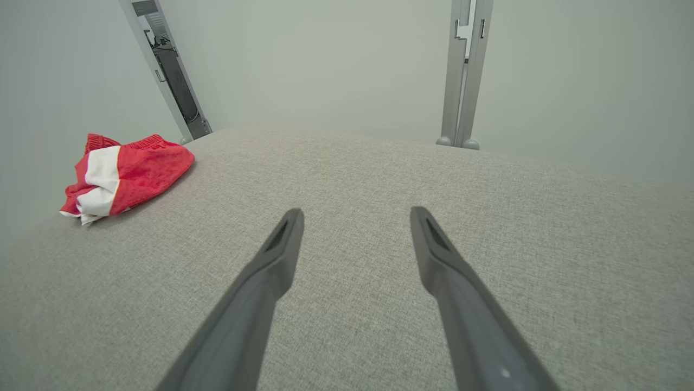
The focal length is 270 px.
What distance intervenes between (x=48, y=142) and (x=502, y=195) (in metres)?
0.96

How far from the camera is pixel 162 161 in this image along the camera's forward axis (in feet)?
1.17

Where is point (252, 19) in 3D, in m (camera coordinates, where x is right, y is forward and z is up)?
(-0.275, 0.775, 0.515)

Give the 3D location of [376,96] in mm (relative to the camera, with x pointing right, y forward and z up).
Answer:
(83, 730, 266)

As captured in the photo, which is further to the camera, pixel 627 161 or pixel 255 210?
pixel 627 161

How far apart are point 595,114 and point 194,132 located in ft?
4.31

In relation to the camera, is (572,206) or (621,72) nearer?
(572,206)

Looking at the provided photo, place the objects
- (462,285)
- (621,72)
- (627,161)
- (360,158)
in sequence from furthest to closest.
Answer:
(627,161) > (621,72) > (360,158) > (462,285)

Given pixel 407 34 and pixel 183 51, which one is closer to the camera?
pixel 407 34

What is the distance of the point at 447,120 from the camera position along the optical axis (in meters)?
0.68

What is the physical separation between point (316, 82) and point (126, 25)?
1.762 feet

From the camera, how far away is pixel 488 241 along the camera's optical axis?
0.726 ft

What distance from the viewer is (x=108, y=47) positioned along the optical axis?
677mm

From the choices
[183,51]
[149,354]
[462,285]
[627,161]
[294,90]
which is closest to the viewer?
[462,285]

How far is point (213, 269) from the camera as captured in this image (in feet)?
0.78

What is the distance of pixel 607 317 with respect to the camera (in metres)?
0.16

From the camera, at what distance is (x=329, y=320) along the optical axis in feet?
0.61

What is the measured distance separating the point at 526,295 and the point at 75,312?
37.4 cm

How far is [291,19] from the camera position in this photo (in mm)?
720

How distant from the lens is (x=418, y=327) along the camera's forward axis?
17.3cm

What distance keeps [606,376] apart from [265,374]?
0.644 feet

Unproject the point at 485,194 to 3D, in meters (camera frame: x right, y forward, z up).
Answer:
(0.144, 0.275, 0.000)

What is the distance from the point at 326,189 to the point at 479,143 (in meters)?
0.52
